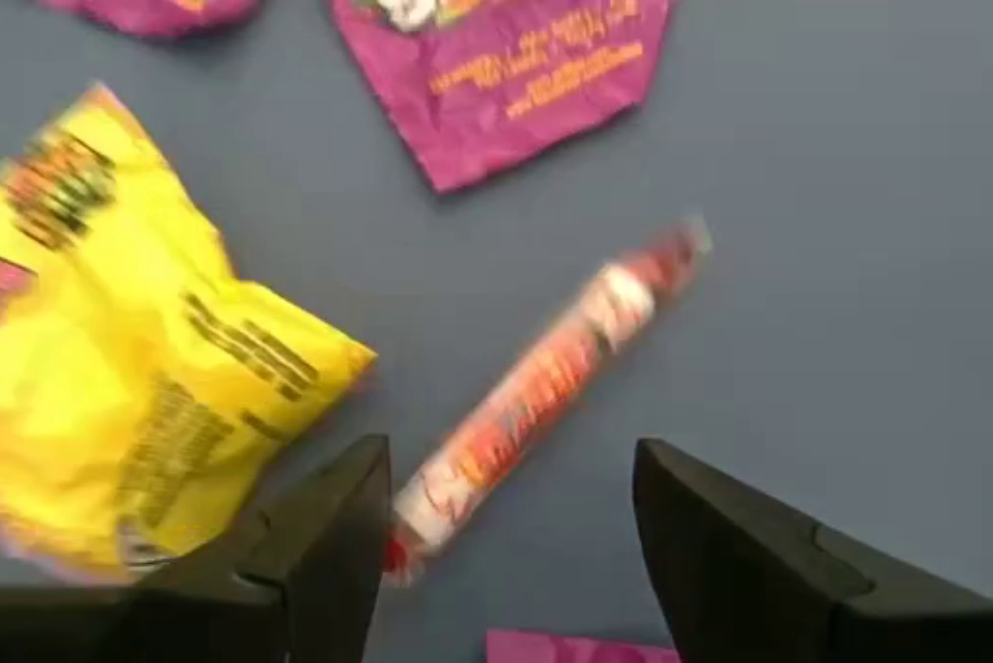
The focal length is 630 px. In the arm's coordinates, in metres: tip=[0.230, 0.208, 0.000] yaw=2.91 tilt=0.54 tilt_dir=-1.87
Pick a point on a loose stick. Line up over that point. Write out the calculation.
Loose stick: pixel (543, 387)
Where the gripper would land: (517, 457)
Error right in the image ≈ 0.005 m
Error up in the image ≈ 0.013 m
Image right, in the arm's axes = (cos(yaw), sin(yaw)) = (cos(2.91), sin(2.91)) = (-0.973, 0.230)
Image up, in the arm's axes = (-sin(yaw), cos(yaw)) = (-0.230, -0.973)
Move = error right × image right + error up × image up = 0.005 × (-0.973, 0.230) + 0.013 × (-0.230, -0.973) = (-0.008, -0.011) m
Target = tip + move = (0.230, 0.208) + (-0.008, -0.011) = (0.222, 0.197) m
Distance to move = √((-0.008)² + (-0.011)²) = 0.014 m
Lined up to begin with (within 0.02 m)? 0.014 < 0.02, so yes
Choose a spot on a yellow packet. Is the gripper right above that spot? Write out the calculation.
Yellow packet: pixel (89, 368)
Where the gripper would land: (517, 457)
Error right in the image ≈ -0.073 m
Error up in the image ≈ 0.014 m
Image right, in the arm's axes = (cos(yaw), sin(yaw)) = (cos(2.91), sin(2.91)) = (-0.973, 0.230)
Image up, in the arm's axes = (-sin(yaw), cos(yaw)) = (-0.230, -0.973)
Move = error right × image right + error up × image up = -0.073 × (-0.973, 0.230) + 0.014 × (-0.230, -0.973) = (0.068, -0.030) m
Target = tip + move = (0.230, 0.208) + (0.068, -0.030) = (0.298, 0.178) m
Distance to move = √(0.068² + (-0.030)²) = 0.074 m
Lined up (within 0.02 m)? 0.074 ≥ 0.02, so no
